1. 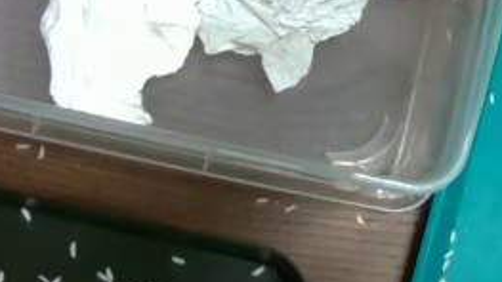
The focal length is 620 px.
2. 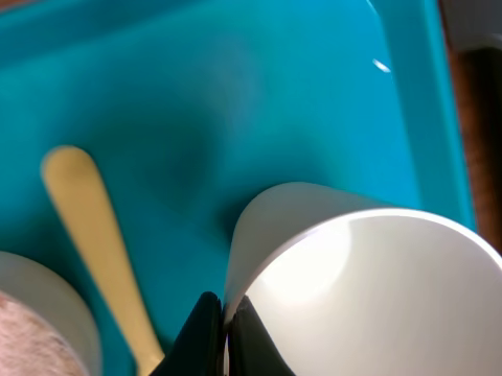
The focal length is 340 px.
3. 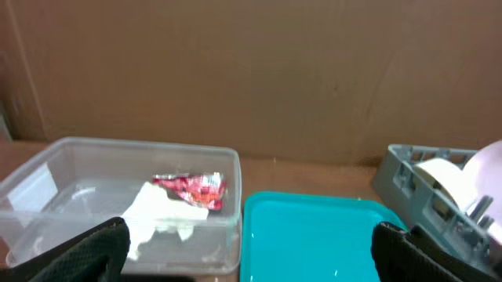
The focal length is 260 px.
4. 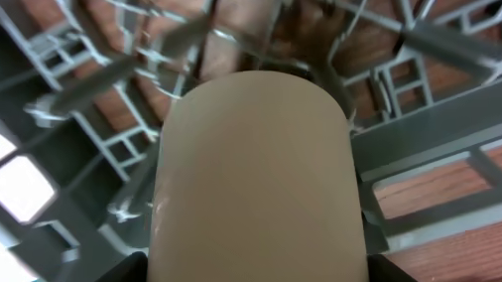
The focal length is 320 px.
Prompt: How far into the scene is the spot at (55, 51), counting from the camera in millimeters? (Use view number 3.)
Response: around 522 mm

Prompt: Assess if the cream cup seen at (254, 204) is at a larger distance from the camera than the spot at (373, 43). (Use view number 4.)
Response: no

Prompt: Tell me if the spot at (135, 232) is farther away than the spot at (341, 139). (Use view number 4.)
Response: yes

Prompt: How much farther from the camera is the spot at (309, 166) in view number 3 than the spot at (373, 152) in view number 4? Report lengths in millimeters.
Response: 476 mm

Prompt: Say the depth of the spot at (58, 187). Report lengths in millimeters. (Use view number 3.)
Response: around 437 mm

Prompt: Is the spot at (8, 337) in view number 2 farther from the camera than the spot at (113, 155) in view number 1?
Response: no

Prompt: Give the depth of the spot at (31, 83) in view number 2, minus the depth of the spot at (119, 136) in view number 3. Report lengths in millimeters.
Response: -487 mm

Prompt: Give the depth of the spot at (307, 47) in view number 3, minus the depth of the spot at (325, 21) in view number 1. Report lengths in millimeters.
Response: 215 mm

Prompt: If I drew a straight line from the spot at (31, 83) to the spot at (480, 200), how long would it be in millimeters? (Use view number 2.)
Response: around 222 mm

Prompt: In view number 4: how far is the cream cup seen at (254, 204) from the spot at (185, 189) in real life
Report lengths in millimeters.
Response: around 19 mm

